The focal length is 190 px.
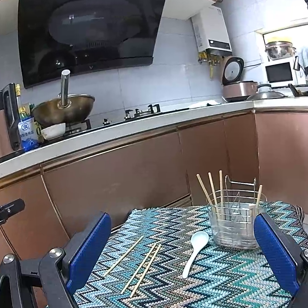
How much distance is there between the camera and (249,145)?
1056mm

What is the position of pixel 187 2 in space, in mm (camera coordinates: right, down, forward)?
(192, -1155, 1063)

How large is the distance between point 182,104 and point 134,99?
1.350ft

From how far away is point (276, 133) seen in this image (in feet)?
3.091

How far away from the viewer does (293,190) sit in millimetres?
906

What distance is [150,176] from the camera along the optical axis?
75.8 cm

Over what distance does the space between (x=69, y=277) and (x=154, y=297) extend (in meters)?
0.360

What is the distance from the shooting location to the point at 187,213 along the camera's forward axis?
2.043 ft

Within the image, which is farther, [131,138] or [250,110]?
[250,110]

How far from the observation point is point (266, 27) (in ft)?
3.829

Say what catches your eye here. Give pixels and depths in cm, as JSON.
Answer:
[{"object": "white spoon", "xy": [194, 251], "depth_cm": 42.3}]

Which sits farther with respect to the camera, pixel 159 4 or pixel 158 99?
pixel 158 99

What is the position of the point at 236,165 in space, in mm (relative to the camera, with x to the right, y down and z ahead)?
(477, 64, 1010)

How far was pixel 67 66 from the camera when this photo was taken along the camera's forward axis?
0.987 meters

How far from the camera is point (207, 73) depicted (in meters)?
1.551

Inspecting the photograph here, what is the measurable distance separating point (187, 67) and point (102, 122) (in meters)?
0.836

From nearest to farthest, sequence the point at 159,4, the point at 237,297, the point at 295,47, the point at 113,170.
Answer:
the point at 237,297, the point at 113,170, the point at 159,4, the point at 295,47

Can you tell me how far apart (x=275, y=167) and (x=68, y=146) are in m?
1.136
